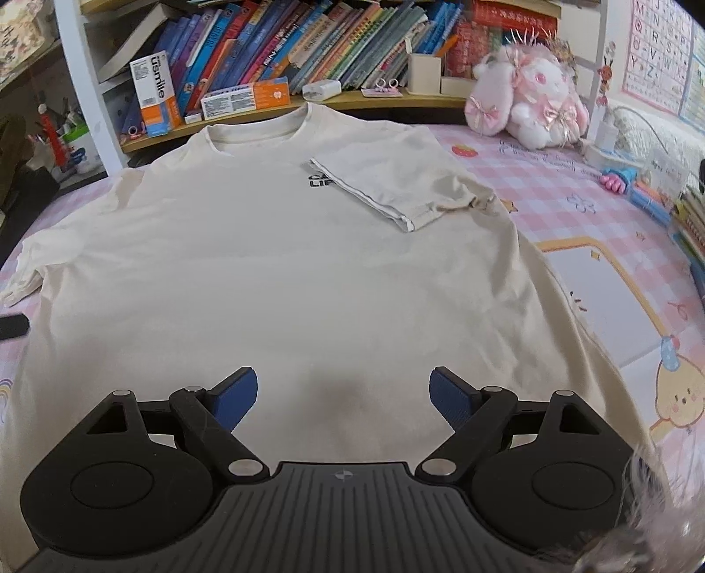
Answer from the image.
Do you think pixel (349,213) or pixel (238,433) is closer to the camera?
pixel (238,433)
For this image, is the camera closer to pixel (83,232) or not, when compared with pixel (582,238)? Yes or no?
No
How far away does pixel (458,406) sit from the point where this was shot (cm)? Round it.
10
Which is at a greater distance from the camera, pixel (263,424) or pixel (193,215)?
pixel (193,215)
